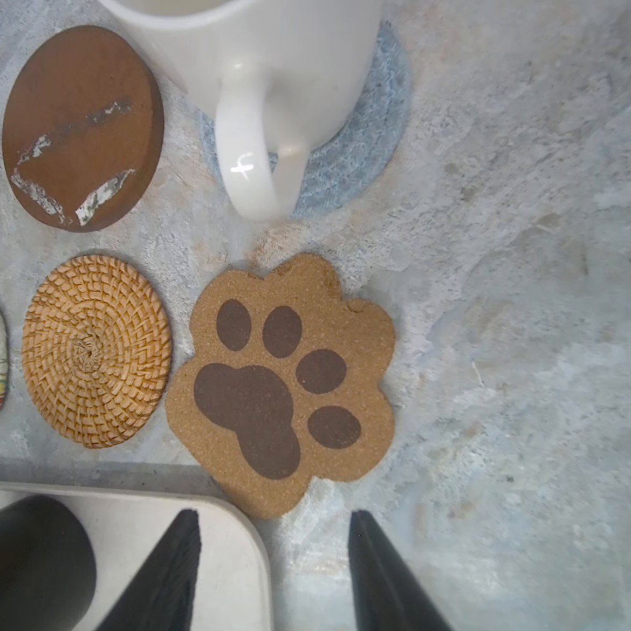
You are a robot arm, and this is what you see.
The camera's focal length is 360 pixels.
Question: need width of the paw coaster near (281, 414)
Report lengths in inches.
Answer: About 4.7 inches

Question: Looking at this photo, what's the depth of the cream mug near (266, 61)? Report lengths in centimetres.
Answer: About 9.4 centimetres

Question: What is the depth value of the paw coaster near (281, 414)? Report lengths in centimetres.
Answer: About 18.2 centimetres

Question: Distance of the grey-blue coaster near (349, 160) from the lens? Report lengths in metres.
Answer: About 0.172 metres

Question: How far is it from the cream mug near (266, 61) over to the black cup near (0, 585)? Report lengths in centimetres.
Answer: About 23.7 centimetres

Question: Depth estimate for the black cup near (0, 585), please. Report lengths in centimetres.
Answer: About 17.5 centimetres

